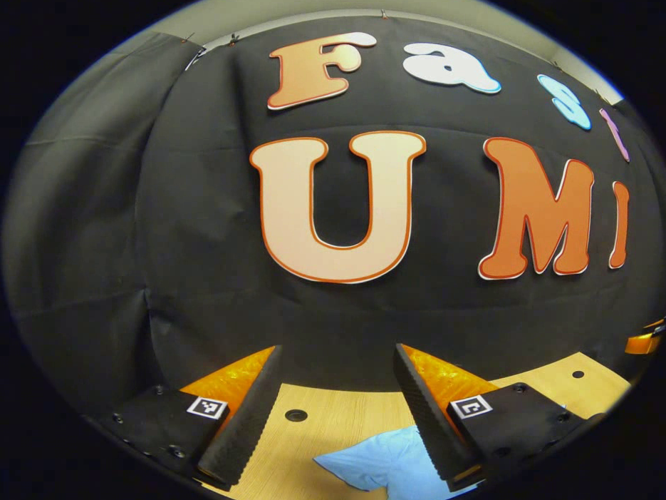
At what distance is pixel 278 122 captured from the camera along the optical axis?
1.348ft

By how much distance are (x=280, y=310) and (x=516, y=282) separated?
0.504 metres

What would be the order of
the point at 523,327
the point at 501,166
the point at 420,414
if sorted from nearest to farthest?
the point at 420,414
the point at 501,166
the point at 523,327

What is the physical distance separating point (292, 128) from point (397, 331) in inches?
20.65

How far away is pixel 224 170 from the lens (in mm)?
463

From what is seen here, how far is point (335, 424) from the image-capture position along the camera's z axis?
384 mm

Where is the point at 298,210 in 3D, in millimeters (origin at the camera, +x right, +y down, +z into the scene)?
(-65, -86, 425)

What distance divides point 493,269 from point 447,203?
0.536ft

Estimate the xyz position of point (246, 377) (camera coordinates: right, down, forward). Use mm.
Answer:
(-47, 76, 97)

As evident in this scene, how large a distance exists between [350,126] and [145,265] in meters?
0.553

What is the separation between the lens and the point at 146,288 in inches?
15.42

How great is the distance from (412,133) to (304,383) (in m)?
0.716

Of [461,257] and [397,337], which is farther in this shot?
[397,337]

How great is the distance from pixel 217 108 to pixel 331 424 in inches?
37.49

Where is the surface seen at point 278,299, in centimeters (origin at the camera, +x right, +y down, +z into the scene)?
(-11.8, 12.1, 47.6)

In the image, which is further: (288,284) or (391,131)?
(288,284)

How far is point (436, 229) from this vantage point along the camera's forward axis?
1.212 feet

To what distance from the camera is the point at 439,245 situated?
14.74 inches

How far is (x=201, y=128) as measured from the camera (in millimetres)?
434

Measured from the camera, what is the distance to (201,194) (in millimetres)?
447

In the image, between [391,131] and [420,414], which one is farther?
[391,131]

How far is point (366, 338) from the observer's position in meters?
0.450

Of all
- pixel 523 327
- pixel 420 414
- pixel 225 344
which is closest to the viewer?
pixel 420 414
